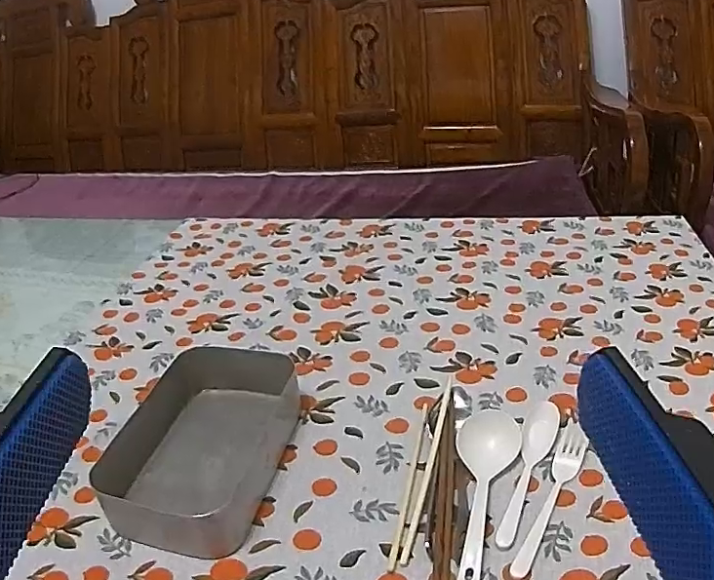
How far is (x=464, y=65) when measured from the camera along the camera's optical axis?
146.2 cm

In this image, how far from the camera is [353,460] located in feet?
1.68

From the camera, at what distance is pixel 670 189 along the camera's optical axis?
1.07 meters

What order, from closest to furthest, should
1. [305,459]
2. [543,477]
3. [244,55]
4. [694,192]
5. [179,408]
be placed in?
[543,477] < [305,459] < [179,408] < [694,192] < [244,55]

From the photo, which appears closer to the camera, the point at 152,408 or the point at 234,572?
the point at 234,572

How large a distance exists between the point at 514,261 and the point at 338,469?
424 millimetres

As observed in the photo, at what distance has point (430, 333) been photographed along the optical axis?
674 mm

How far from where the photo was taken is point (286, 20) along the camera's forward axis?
1533mm

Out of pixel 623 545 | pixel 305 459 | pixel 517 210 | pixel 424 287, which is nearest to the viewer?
pixel 623 545

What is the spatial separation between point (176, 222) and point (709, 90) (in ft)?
4.44

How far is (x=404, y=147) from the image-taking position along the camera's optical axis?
1.54 metres

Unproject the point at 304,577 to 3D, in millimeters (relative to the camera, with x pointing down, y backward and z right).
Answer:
(214, -406, -36)

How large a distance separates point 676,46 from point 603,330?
1106mm

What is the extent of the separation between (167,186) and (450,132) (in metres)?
0.78

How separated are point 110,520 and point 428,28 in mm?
1401

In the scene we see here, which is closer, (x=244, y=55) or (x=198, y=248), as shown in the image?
(x=198, y=248)

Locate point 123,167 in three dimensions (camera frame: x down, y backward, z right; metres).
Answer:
(-0.369, -1.754, -0.732)

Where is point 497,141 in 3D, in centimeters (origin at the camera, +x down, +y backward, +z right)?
(-37.4, -148.8, 36.7)

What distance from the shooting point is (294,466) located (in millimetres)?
510

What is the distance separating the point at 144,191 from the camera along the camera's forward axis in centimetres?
155.6

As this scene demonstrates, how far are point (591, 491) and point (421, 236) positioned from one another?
53.0 centimetres

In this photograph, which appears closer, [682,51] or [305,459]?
[305,459]

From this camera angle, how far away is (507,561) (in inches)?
15.77
